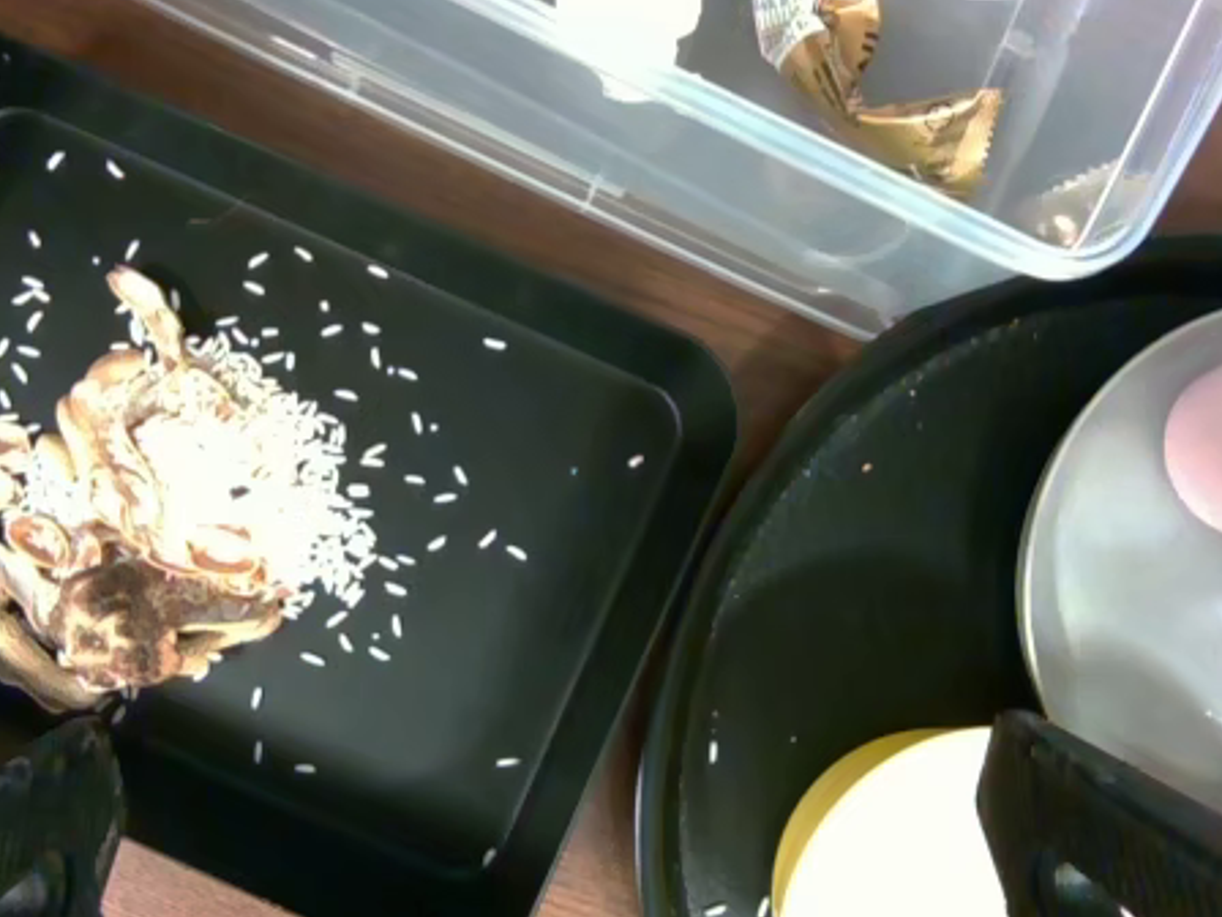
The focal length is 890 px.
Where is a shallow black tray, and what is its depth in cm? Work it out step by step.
Position in the image: (849, 620)
Edges: (642, 881), (1193, 240)
Size in pixels = √((1193 - 642)² + (881 - 240)²) = 845 px
Real size ≈ 26.6 cm
Depth = focal length × real size / size in pixels = 890 × 26.6 / 845 = 28.0 cm
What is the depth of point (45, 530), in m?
0.275
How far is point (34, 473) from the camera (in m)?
0.278
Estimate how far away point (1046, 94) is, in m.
0.288
